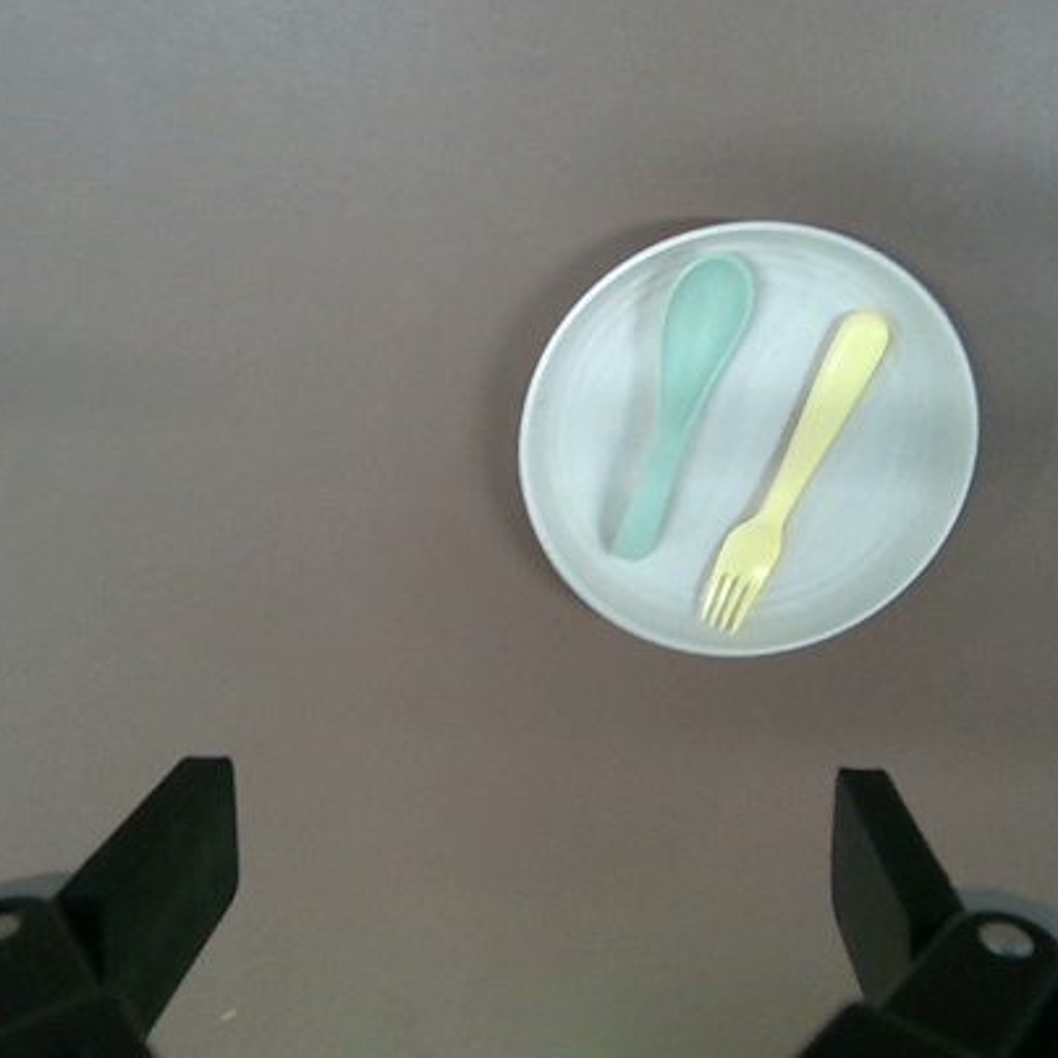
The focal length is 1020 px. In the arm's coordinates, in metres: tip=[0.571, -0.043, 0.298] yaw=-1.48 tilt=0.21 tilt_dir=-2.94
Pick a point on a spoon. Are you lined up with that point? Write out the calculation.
Spoon: pixel (711, 299)
Spot straight below the gripper: (558, 387)
Offset right in the picture ≈ 0.066 m
Offset up in the picture ≈ 0.039 m
Picture right, in the arm's axes = (cos(yaw), sin(yaw)) = (cos(-1.48), sin(-1.48)) = (0.091, -0.996)
Picture up, in the arm's axes = (-sin(yaw), cos(yaw)) = (0.996, 0.091)
Move = offset right · picture right + offset up · picture up = 0.066 · (0.091, -0.996) + 0.039 · (0.996, 0.091) = (0.045, -0.062) m
Goal = tip + move = (0.571, -0.043) + (0.045, -0.062) = (0.616, -0.105) m
Distance to move = √(0.045² + (-0.062)²) = 0.077 m
Lined up (within 0.02 m)? 0.077 ≥ 0.02, so no
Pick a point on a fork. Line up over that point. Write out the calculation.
Fork: pixel (752, 548)
Spot straight below the gripper: (558, 387)
Offset right in the picture ≈ 0.088 m
Offset up in the picture ≈ -0.080 m
Picture right, in the arm's axes = (cos(yaw), sin(yaw)) = (cos(-1.48), sin(-1.48)) = (0.091, -0.996)
Picture up, in the arm's axes = (-sin(yaw), cos(yaw)) = (0.996, 0.091)
Move = offset right · picture right + offset up · picture up = 0.088 · (0.091, -0.996) + (-0.080) · (0.996, 0.091) = (-0.072, -0.095) m
Goal = tip + move = (0.571, -0.043) + (-0.072, -0.095) = (0.499, -0.138) m
Distance to move = √((-0.072)² + (-0.095)²) = 0.119 m
Already lined up (within 0.02 m)? 0.119 ≥ 0.02, so no
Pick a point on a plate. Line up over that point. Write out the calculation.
Plate: pixel (873, 519)
Spot straight below the gripper: (558, 387)
Offset right in the picture ≈ 0.145 m
Offset up in the picture ≈ -0.069 m
Picture right, in the arm's axes = (cos(yaw), sin(yaw)) = (cos(-1.48), sin(-1.48)) = (0.091, -0.996)
Picture up, in the arm's axes = (-sin(yaw), cos(yaw)) = (0.996, 0.091)
Move = offset right · picture right + offset up · picture up = 0.145 · (0.091, -0.996) + (-0.069) · (0.996, 0.091) = (-0.056, -0.151) m
Goal = tip + move = (0.571, -0.043) + (-0.056, -0.151) = (0.515, -0.194) m
Distance to move = √((-0.056)² + (-0.151)²) = 0.161 m
Already lined up (within 0.02 m)? 0.161 ≥ 0.02, so no
